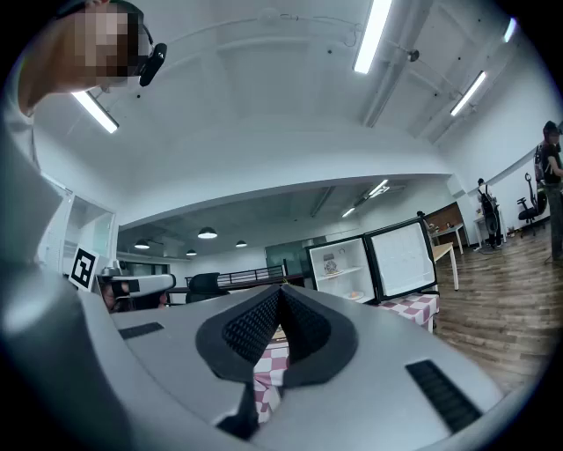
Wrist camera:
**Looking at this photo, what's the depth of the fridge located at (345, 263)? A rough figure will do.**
Around 0.97 m

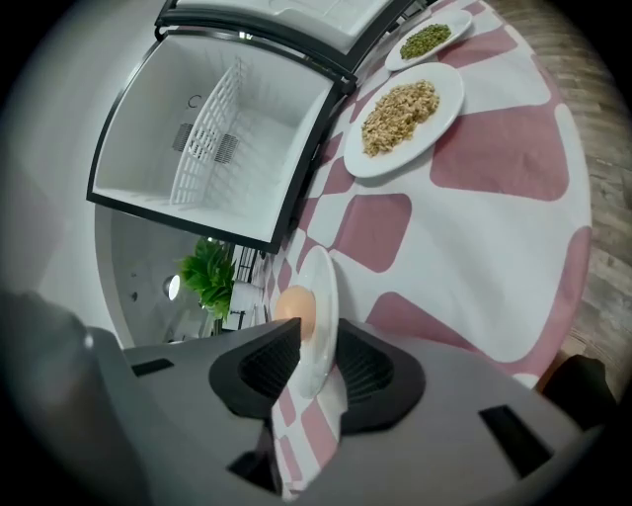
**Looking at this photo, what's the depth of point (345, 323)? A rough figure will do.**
Around 0.10 m

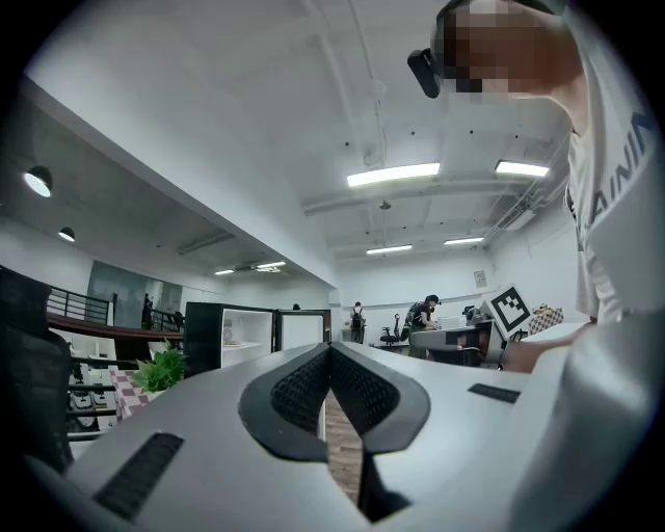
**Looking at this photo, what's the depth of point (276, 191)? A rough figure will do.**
Around 2.43 m

